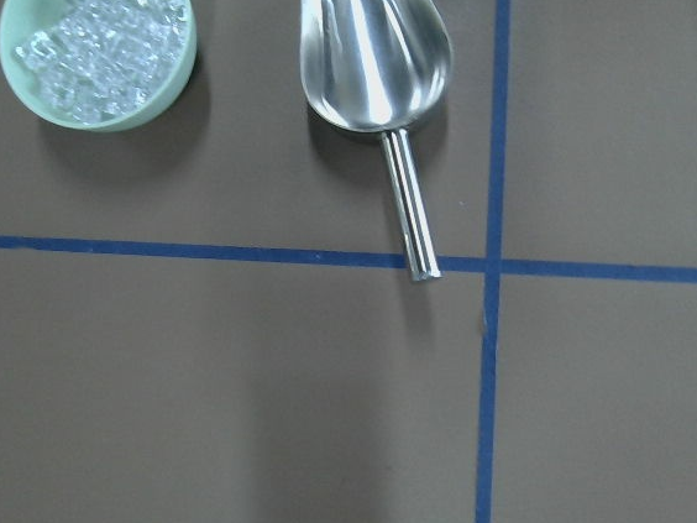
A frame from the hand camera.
> Estimate the true distance between point (223, 512) and point (534, 218). Use inches.
My estimate is 11.5 inches.
> Estimate the true distance between point (257, 140) and point (506, 160). Use inches.
My estimate is 6.8 inches.
> Estimate the true distance between point (38, 110) and point (141, 88). Use inches.
My estimate is 2.7 inches.
> i need the depth for point (223, 512)
Use inches.
15.3 inches from the camera.
> Work out how far point (682, 366) is from the camera's viewpoint. Use inches.
The camera is 14.5 inches from point (682, 366).
> Less than 36 inches between the lens and point (506, 160)?
Yes
> Point (257, 140) — depth, in inches?
Maybe 16.2 inches.
> How much distance separates the camera from point (141, 88), in inches?
I'd estimate 15.1 inches.
